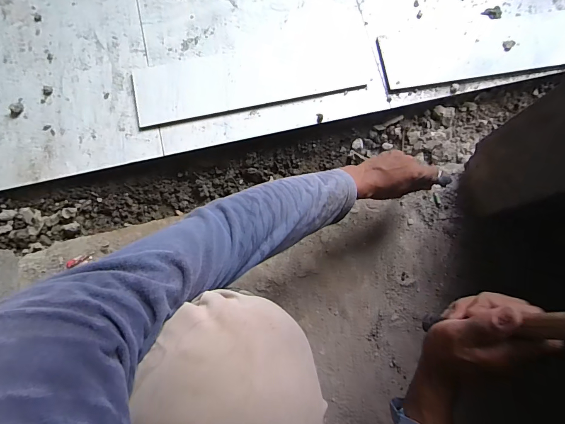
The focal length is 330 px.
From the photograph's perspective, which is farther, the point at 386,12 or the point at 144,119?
the point at 386,12

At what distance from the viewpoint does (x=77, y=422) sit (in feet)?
0.492

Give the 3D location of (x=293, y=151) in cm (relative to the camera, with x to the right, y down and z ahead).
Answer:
(2.5, -13.9, 76.2)

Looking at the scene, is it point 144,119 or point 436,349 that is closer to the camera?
point 436,349

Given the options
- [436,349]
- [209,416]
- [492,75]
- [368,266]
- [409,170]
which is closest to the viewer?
[209,416]

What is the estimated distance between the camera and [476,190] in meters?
0.685

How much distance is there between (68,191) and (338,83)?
0.639m

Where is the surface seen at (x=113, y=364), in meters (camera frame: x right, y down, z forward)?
(-0.090, 0.082, 0.179)

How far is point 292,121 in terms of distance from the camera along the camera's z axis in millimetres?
719

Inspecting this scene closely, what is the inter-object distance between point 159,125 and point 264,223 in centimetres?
46.2

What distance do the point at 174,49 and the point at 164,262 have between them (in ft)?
2.191

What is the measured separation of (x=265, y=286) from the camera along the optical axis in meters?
0.654

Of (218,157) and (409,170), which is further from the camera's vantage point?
(218,157)

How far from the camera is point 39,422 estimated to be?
13.9 cm

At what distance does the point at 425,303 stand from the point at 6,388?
2.204 feet

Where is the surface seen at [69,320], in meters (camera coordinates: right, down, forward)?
(-0.114, 0.058, 0.180)

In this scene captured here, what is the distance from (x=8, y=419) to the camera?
0.134m

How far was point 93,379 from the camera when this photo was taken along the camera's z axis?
166mm

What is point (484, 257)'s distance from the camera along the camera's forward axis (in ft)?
2.359

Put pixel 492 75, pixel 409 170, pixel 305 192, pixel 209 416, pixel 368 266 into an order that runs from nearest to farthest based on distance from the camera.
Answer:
1. pixel 209 416
2. pixel 305 192
3. pixel 409 170
4. pixel 368 266
5. pixel 492 75

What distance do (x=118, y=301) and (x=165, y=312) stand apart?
1.27 inches

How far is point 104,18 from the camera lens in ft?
2.555

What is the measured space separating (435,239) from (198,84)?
0.604 m
